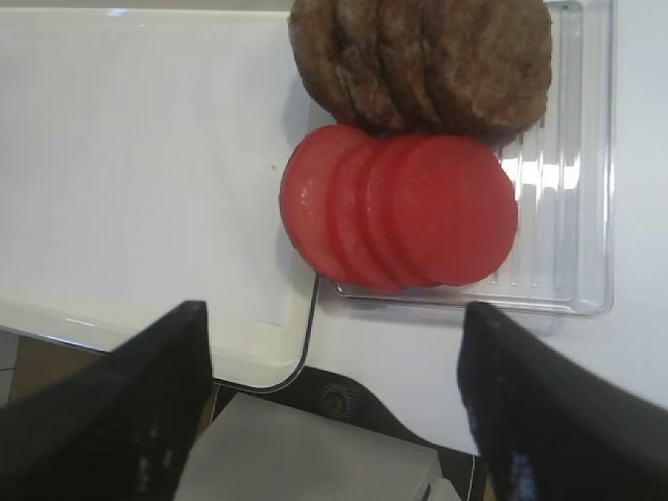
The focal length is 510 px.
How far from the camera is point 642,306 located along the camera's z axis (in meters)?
0.271

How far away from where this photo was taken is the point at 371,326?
12.16 inches

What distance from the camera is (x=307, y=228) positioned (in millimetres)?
244

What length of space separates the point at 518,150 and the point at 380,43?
0.353ft

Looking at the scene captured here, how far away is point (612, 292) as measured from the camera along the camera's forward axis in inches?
10.86

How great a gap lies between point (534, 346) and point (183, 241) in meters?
0.289

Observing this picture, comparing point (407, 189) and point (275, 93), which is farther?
point (275, 93)

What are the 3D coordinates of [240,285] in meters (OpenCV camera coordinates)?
(-0.063, 0.033, 0.331)

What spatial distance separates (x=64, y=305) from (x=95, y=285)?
2.9 centimetres

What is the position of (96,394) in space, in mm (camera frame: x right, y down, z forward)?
(-36, 24, 77)

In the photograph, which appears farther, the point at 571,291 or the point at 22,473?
the point at 571,291

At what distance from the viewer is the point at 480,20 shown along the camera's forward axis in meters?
0.256

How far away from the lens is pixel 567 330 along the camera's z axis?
0.918 ft

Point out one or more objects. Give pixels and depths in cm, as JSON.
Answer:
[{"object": "tomato slices", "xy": [402, 209], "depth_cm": 24.9}]

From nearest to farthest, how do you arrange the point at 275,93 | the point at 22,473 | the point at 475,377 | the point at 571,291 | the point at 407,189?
1. the point at 22,473
2. the point at 475,377
3. the point at 407,189
4. the point at 571,291
5. the point at 275,93

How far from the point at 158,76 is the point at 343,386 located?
250mm

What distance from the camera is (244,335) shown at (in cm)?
32.7

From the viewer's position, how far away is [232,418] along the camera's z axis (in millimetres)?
833
